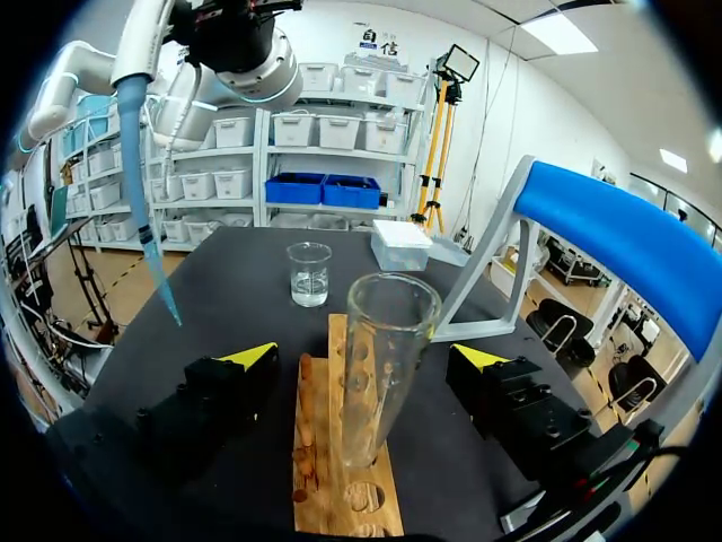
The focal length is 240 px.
depth reading for the surface at (x=419, y=204)	1.7 m.
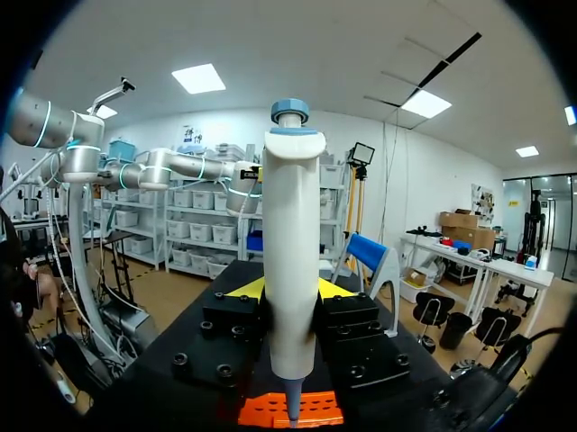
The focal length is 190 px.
depth reading for the surface at (x=169, y=144)	2.7 m.
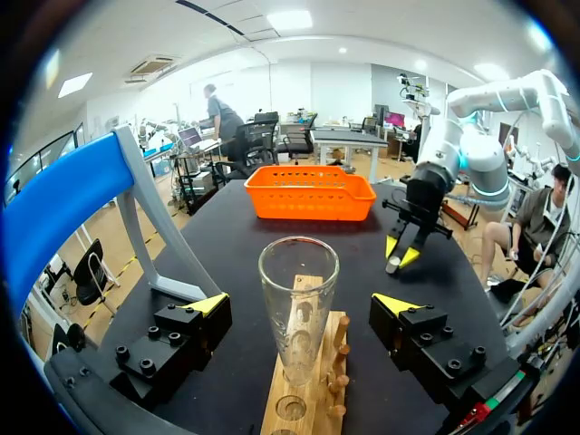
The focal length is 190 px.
depth reading for the surface at (x=294, y=129)	3.4 m.
